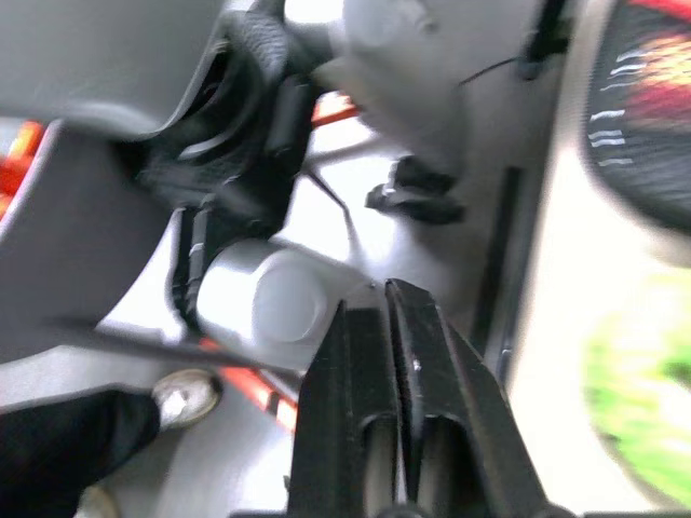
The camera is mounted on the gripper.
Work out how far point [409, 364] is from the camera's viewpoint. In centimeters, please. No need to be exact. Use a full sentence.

Measured from the camera, point [409, 364] is 7 centimeters away.

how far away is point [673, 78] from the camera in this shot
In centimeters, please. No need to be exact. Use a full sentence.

In camera coordinates, point [673, 78] has a depth of 17 centimeters.

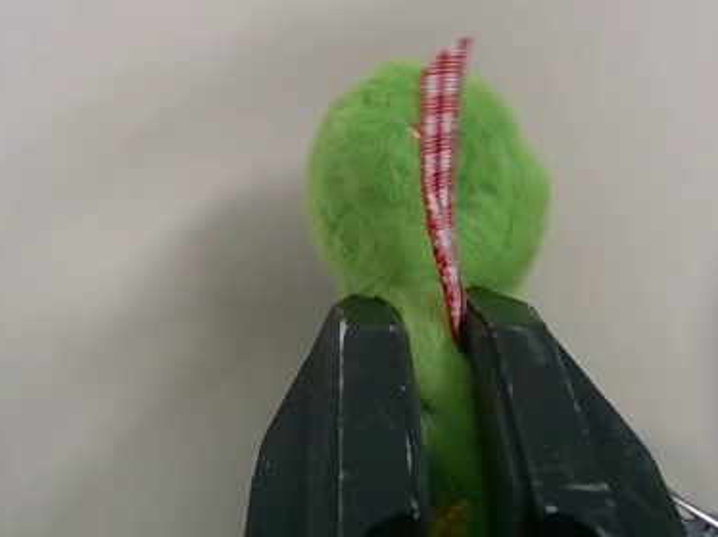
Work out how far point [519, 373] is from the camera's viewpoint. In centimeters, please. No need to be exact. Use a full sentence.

Measured from the camera, point [519, 373] is 7 centimeters away.

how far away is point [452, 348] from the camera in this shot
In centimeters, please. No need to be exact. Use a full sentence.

In camera coordinates, point [452, 348] has a depth of 9 centimeters.

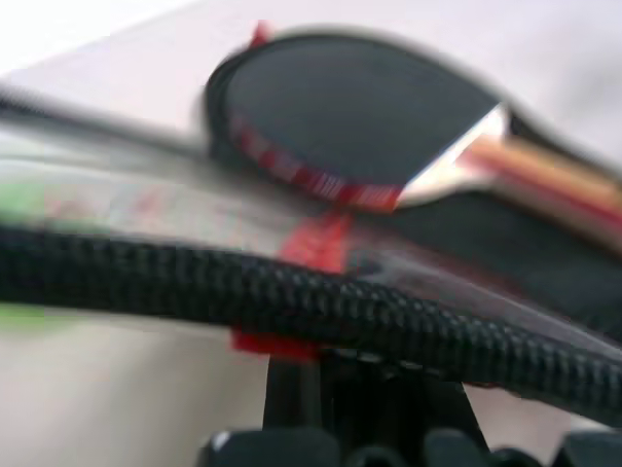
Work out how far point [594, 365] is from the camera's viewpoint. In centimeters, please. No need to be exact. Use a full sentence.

Measured from the camera, point [594, 365] is 7 centimeters away.

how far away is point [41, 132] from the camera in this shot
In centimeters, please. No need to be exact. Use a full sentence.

In camera coordinates, point [41, 132] has a depth of 25 centimeters.

